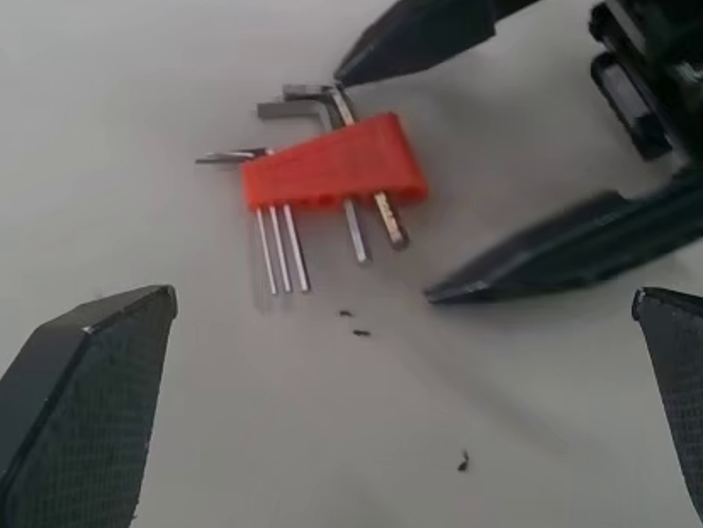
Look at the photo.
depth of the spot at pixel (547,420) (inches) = 6
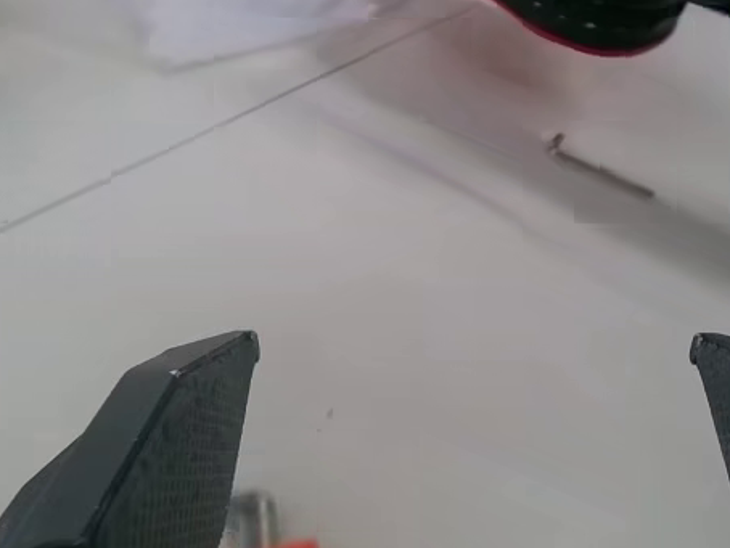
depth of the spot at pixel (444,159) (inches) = 14
